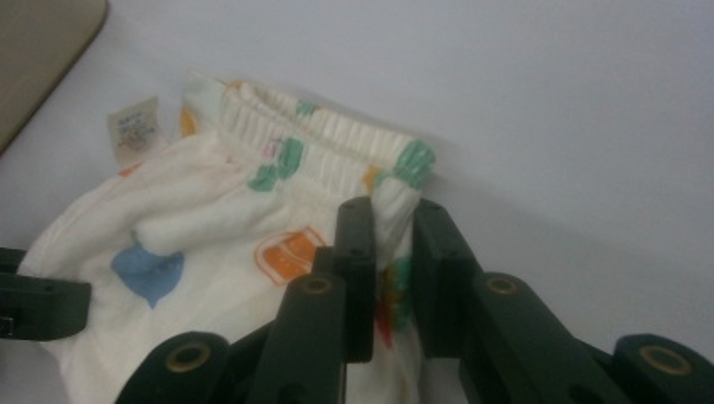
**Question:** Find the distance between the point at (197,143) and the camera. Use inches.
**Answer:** Somewhere near 5.4 inches.

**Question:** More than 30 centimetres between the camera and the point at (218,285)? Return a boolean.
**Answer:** false

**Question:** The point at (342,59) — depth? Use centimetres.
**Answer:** Close to 16.3 centimetres.

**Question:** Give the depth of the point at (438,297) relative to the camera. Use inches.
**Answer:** 2.9 inches from the camera.

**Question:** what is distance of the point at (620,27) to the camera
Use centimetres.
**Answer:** The point at (620,27) sits about 12.3 centimetres away.

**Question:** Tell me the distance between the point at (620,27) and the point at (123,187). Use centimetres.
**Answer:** It comes to 18.3 centimetres.

